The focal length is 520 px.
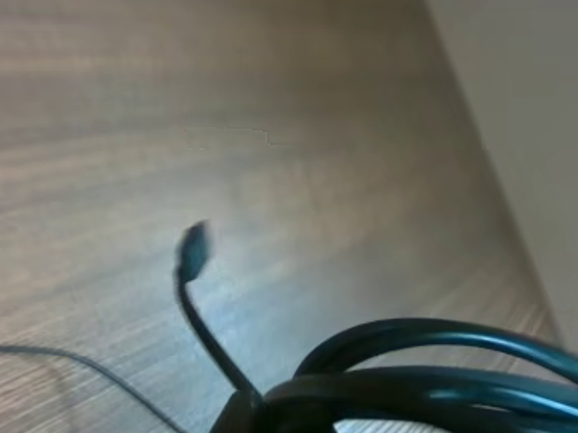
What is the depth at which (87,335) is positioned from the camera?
0.335m

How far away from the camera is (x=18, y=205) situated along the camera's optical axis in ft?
1.083

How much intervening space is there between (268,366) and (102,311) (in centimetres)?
15.0

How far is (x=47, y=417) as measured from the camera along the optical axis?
0.996 ft

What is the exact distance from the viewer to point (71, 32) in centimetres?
39.7

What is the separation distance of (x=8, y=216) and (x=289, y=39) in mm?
377

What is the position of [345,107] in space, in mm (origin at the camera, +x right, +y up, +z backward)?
(66, 130, -629)

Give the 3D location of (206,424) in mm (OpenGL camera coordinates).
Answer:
(-61, -152, -376)

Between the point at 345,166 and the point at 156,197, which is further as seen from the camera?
the point at 345,166

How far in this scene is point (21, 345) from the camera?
30.6cm

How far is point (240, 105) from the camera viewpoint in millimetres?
504

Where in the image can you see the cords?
(467, 387)

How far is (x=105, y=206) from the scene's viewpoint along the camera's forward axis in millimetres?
373

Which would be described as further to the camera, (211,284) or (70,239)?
(211,284)

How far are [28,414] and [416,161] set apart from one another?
0.557m

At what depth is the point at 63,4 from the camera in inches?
15.74

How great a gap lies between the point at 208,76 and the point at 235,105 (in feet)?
0.120

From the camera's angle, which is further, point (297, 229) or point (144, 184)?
point (297, 229)
